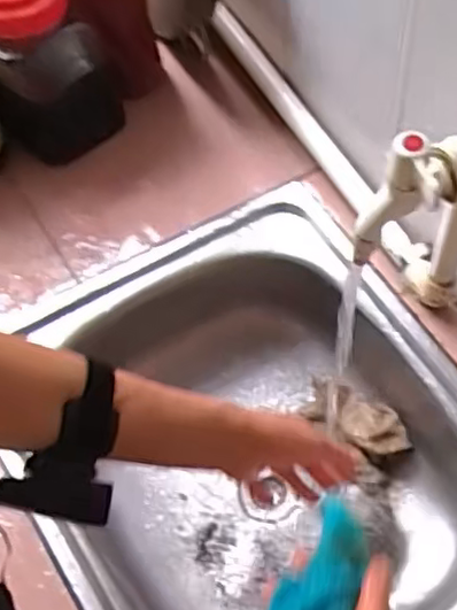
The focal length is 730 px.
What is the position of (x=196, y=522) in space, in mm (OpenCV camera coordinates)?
(-34, 226, 743)

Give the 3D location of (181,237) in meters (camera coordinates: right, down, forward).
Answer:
(-0.045, -0.065, 0.787)

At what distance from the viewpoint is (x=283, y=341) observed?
0.844m

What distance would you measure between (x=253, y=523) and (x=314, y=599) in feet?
1.028

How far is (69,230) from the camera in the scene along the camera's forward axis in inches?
32.57

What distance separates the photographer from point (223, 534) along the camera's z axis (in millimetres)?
732

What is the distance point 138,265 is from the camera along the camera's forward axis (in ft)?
2.585

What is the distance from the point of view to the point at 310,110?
32.93 inches

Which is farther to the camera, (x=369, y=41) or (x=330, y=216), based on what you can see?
(x=330, y=216)

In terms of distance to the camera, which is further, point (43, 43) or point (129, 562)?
point (43, 43)

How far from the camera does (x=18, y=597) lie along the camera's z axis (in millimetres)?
586

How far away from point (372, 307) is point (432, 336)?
0.067 metres

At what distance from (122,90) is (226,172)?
0.485 ft

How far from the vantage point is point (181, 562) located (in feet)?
2.356

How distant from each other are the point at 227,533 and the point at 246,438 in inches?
9.48

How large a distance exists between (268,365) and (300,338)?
0.168 ft

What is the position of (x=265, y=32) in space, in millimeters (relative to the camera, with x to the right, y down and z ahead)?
(53, -332, 983)

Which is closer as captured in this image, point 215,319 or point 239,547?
point 239,547

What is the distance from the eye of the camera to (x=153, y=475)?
2.560ft

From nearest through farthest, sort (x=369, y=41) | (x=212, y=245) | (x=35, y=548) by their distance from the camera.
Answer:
1. (x=35, y=548)
2. (x=369, y=41)
3. (x=212, y=245)

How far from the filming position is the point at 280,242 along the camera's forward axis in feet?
2.608

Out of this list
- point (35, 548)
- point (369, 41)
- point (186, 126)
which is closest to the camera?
point (35, 548)

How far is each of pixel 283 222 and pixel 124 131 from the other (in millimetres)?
207
